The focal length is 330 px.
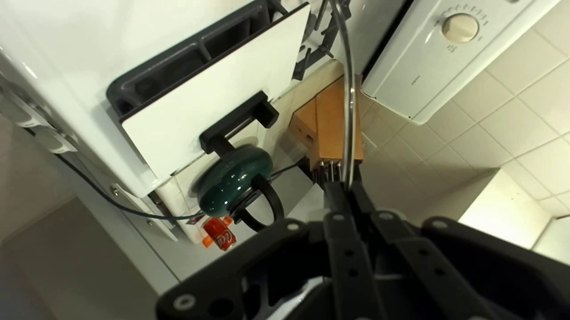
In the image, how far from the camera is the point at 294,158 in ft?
4.10

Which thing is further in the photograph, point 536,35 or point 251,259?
point 536,35

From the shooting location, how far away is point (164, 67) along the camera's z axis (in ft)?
1.26

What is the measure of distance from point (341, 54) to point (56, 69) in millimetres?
636

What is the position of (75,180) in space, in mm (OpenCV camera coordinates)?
(-949, 83, 1462)

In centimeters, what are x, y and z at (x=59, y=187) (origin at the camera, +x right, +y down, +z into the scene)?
(-149.0, 16.8, 213.7)

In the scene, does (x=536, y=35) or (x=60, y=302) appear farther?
(x=60, y=302)

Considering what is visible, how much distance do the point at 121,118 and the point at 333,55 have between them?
55.0cm

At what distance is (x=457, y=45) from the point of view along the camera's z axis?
565mm

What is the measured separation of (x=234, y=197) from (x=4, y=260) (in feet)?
7.58

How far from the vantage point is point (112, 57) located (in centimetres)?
32.7

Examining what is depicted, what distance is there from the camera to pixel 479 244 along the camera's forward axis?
10.8cm

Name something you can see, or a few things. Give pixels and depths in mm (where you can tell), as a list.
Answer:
- white board (213, 106): 490 mm
- fork (350, 110)
- red can (219, 233): 1153 mm
- dark green kettle (235, 178): 769 mm

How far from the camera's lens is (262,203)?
0.94m

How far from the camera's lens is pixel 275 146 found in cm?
105.7

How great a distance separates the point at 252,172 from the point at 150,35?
47.4cm

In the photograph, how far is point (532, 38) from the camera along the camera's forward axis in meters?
0.57

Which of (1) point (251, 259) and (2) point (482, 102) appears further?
(2) point (482, 102)
